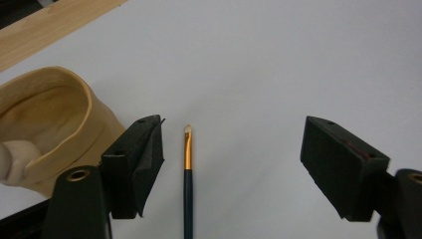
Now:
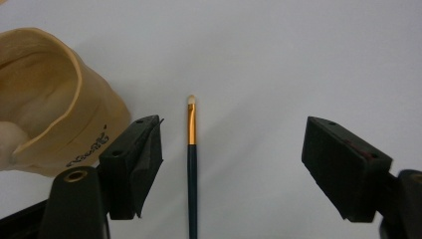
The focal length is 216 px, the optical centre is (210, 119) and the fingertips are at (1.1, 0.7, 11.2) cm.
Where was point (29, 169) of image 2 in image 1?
[34, 187]
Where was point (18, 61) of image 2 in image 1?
[40, 94]
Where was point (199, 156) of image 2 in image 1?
[195, 182]
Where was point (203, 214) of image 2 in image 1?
out of view
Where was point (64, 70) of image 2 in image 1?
[77, 103]
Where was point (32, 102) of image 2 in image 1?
[46, 132]
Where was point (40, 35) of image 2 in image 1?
[62, 72]
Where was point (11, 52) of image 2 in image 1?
[36, 86]
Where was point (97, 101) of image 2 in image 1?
[102, 123]
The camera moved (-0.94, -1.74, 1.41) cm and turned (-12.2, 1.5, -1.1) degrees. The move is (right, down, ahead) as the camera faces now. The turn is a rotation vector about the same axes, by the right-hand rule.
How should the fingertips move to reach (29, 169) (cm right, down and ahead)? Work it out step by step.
Match in image 1: (34, 187)
Lens distortion: small
Corrected for the turn = (34, 187) rotated by (12.2, -1.5, 1.1) degrees = (31, 137)
Disparity in y = 137 − 169 = -32 px
Pixels from centre = 137 − 119 = 18 px
Depth = (focal length × move down − pixels from centre × move ahead) / disparity = (216 × (-1.74) − 18 × 1.41) / (-32) = (-375.84 − 25.38) / (-32) = -401.22 / (-32) = 12.5 cm
Right of the camera ≈ -10.6 cm
Down from the camera ≈ 3.0 cm
Offset = (right, down, depth) − fingertips = (-10.6, 3.0, 12.5) − (1.1, 0.7, 11.2) = (-11.7, 2.3, 1.3) cm
Is that point where the fingertips would close? no
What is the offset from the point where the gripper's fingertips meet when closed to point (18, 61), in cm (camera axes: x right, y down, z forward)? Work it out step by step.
Match in image 1: (40, 94)
Lens distortion: small
Corrected for the turn = (40, 94) rotated by (12.2, -1.5, 1.1) degrees = (22, 41)
Disparity in y = 41 − 61 = -20 px
Pixels from centre = 41 − 119 = -78 px
Depth = (focal length × move down − pixels from centre × move ahead) / disparity = (216 × (-1.74) − (-78) × 1.41) / (-20) = (-375.84 − (-109.98)) / (-20) = -265.86 / (-20) = 13.3 cm
Right of the camera = (x − centre x) × depth / focal length = (18 − 210) × 13.3 / 216 = -11.8 cm
Down from the camera = (y − centre y) × depth / focal length = (61 − 119) × 13.3 / 216 = -3.6 cm
Offset = (right, down, depth) − fingertips = (-11.8, -3.6, 13.3) − (1.1, 0.7, 11.2) = (-12.9, -4.3, 2.1) cm
Is that point where the fingertips would close? no
